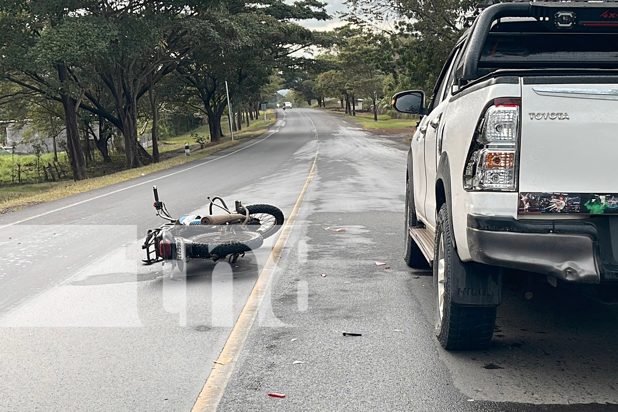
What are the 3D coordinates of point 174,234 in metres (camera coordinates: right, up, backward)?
(-1.62, -0.34, -8.12)

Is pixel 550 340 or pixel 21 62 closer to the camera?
pixel 550 340

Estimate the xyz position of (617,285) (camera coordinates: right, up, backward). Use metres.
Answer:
(1.82, -0.47, -3.97)

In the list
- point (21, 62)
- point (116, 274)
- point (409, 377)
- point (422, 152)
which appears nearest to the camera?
point (409, 377)

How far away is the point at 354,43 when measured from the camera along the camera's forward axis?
257 ft

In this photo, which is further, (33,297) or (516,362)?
(33,297)

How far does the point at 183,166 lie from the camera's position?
30000mm

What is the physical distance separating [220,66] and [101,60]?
13.6 meters

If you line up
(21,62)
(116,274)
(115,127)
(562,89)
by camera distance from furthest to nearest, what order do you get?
(115,127), (21,62), (116,274), (562,89)

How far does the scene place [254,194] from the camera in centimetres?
1641

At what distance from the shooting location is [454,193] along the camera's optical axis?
4328mm

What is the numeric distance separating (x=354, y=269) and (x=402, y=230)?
291cm

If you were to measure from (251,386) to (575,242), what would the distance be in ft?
7.02

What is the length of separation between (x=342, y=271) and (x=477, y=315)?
317 cm

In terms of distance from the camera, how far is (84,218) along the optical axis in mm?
13234

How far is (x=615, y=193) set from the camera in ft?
12.3

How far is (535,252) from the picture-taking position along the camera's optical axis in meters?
3.78

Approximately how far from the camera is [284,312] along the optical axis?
599cm

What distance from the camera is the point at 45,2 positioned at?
2602 cm

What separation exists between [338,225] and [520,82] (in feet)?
24.2

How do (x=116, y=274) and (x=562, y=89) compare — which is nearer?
(x=562, y=89)

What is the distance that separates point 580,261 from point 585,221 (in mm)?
224

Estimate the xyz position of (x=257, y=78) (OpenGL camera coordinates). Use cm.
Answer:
(-422, 1050, -5553)
